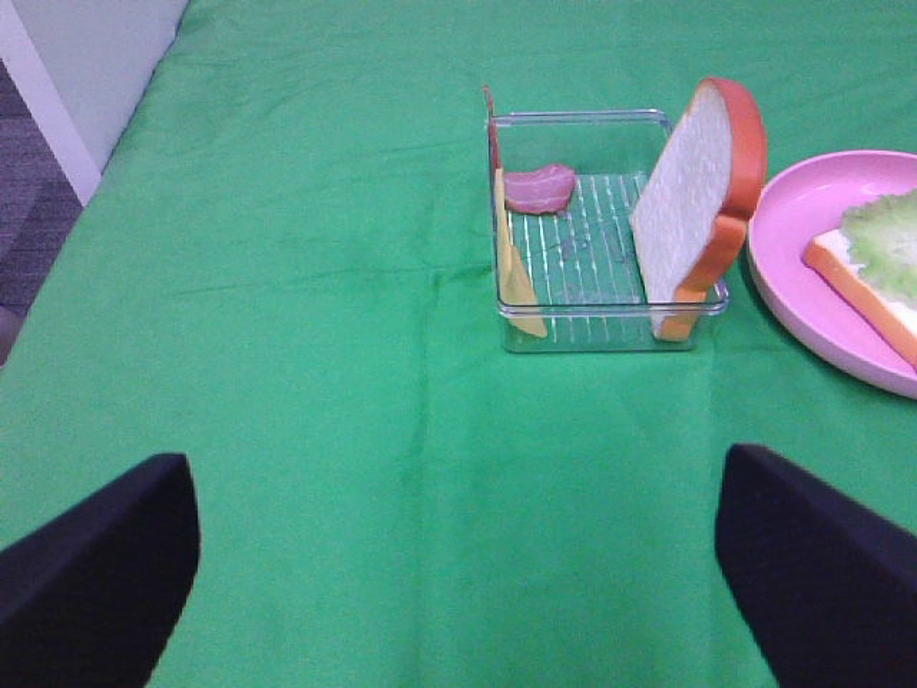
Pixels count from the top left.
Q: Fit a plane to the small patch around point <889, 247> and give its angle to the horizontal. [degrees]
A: 7
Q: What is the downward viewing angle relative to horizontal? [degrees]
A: 53
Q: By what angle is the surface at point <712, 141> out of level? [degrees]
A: 81
